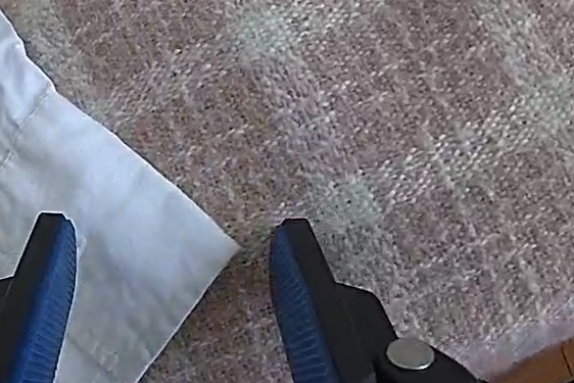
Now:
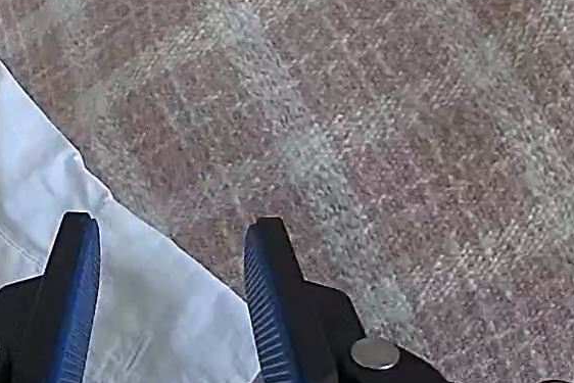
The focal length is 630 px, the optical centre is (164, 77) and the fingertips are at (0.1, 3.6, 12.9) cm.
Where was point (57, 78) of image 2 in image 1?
out of view
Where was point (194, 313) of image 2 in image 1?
[137, 215]
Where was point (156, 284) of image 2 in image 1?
[96, 182]
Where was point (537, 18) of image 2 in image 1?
out of view
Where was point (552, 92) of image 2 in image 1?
out of view
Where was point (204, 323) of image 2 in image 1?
[149, 228]
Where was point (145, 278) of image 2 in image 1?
[84, 175]
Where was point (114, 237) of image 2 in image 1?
[53, 132]
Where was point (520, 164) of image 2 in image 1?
[499, 50]
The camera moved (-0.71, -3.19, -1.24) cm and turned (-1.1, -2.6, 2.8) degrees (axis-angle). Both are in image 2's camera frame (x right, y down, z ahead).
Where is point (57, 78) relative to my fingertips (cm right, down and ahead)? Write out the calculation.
In image 1: out of view, so can't triangulate
Estimated depth ≈ 20.2 cm
Right of the camera = (x − centre x) × depth / focal length = (57 − 164) × 20.2 / 630 = -3.4 cm
Down from the camera = (y − centre y) × depth / focal length = (78 − 77) × 20.2 / 630 = 0.0 cm
Offset = (right, down, depth) − fingertips = (-3.4, 0.0, 20.2) − (0.1, 3.6, 12.9) = (-3.5, -3.6, 7.3) cm
Between the fingers? no
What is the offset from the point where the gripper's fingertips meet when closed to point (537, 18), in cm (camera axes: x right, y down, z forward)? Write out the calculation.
In image 1: out of view, so can't triangulate
Estimated depth ≈ 13.4 cm
Right of the camera ≈ 9.1 cm
Down from the camera ≈ -1.4 cm
Offset = (right, down, depth) − fingertips = (9.1, -1.4, 13.4) − (0.1, 3.6, 12.9) = (9.0, -5.0, 0.5) cm
Between the fingers? no
